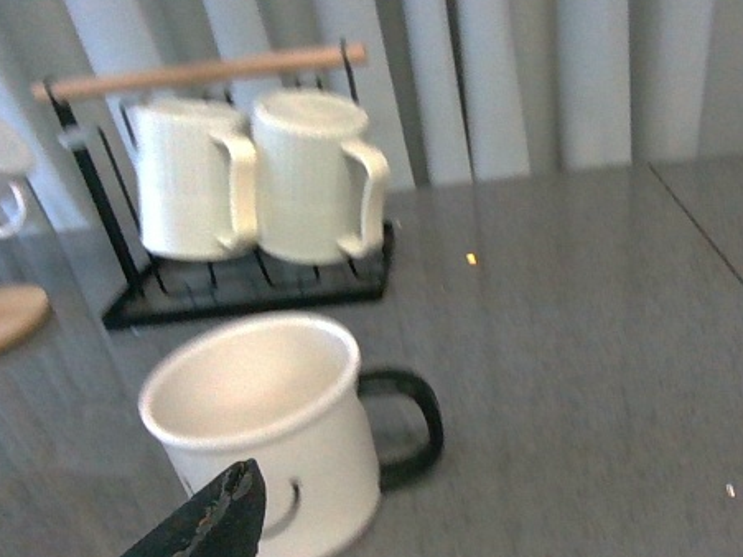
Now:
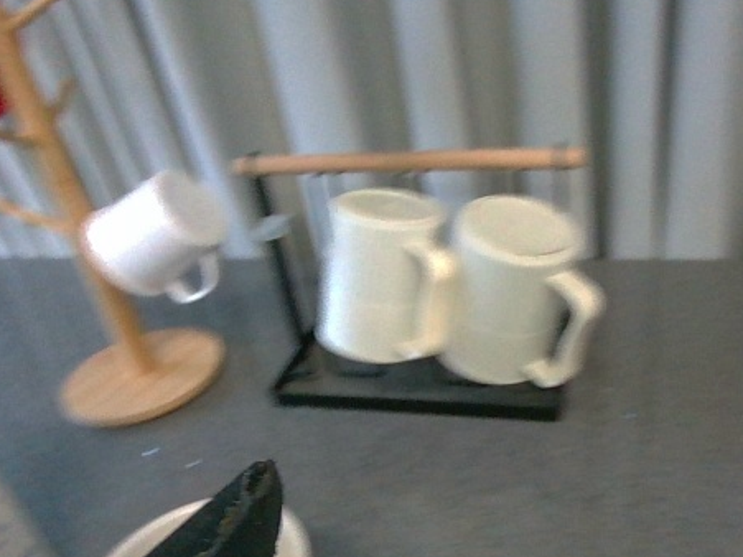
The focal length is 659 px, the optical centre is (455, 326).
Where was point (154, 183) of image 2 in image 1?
out of view
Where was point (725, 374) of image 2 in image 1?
[528, 247]
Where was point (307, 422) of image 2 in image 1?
[141, 339]
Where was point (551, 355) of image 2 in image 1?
[359, 223]
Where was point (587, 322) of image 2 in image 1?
[382, 184]
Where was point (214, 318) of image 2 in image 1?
[40, 277]
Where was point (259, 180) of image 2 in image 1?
[62, 103]
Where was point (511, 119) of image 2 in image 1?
hidden
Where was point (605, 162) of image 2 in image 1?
[412, 93]
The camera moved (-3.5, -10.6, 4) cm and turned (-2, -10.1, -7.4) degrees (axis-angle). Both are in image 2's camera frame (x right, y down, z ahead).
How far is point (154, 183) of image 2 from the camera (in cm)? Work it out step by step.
Same point in image 1: out of view, so can't triangulate
Estimated depth ≈ 45.4 cm
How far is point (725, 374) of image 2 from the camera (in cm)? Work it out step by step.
Same point in image 1: (528, 247)
Lens distortion: small
Corrected for the turn = (528, 247) rotated by (2, 10.1, 7.4) degrees = (661, 238)
Parallax in y = 238 - 374 = -136 px
Pixels from centre = 238 - 326 = -88 px
Depth = (focal length × move down - pixels from centre × move ahead) / parallax = (659 × (-10.6) - (-88) × 4) / (-136) = (-6985.4 - (-352)) / (-136) = -6633.4 / (-136) = 48.8 cm
